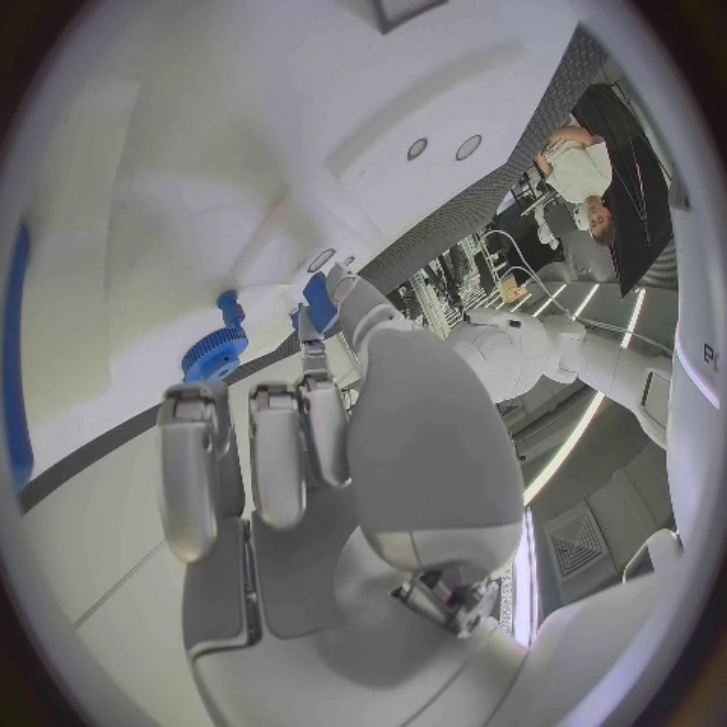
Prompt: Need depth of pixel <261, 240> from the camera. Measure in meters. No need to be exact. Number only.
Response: 0.09

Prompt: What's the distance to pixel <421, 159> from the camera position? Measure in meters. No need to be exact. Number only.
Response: 0.10

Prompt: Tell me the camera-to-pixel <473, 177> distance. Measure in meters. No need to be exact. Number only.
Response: 0.15

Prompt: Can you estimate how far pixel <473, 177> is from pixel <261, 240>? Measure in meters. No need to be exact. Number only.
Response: 0.20

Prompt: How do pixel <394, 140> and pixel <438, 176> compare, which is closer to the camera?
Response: pixel <394, 140>

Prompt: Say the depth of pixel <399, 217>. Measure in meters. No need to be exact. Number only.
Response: 0.16

